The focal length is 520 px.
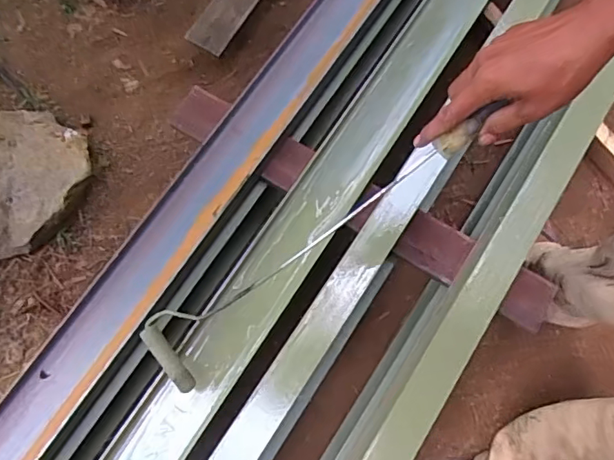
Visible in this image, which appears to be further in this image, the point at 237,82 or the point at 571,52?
the point at 237,82

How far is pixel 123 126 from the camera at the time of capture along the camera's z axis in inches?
46.27

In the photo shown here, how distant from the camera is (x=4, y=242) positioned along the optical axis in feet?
3.276

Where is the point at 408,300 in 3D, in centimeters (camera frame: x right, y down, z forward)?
(21.3, 14.9, 110.3)

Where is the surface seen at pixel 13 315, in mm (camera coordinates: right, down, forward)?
(-600, 174, 1033)

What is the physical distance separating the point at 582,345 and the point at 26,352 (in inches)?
43.93

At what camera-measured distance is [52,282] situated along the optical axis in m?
1.061

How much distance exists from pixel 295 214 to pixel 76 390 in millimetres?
421

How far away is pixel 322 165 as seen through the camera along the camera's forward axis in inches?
33.32

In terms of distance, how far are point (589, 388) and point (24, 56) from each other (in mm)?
1428

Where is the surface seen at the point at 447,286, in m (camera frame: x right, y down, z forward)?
(0.226, 0.091, 0.847)

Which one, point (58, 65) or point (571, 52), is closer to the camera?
point (571, 52)

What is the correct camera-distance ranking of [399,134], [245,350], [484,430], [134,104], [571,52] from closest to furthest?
[571,52] < [245,350] < [399,134] < [484,430] < [134,104]

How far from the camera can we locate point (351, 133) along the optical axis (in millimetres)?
882

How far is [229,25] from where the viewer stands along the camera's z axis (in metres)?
1.153

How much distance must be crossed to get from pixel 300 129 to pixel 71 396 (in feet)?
1.865

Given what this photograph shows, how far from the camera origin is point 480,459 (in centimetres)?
94.2

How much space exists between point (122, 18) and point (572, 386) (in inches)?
51.08

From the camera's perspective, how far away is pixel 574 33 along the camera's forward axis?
424 millimetres

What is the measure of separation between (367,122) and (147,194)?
540 mm

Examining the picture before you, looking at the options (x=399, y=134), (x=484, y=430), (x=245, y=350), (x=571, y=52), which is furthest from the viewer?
(x=484, y=430)

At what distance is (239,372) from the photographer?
75.6 centimetres
